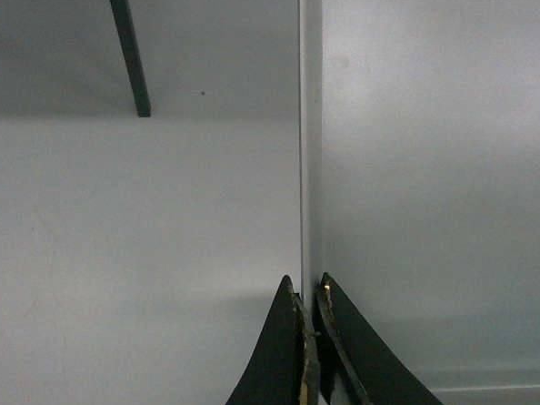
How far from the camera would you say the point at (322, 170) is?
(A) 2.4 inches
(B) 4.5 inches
B
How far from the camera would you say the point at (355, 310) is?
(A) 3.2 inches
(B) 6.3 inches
A
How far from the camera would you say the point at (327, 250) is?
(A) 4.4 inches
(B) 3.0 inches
A
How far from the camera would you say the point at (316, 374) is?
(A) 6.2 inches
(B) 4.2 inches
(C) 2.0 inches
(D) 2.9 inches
D
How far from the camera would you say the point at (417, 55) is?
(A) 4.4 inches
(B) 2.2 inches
A
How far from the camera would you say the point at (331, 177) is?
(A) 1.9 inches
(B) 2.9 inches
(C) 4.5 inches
C
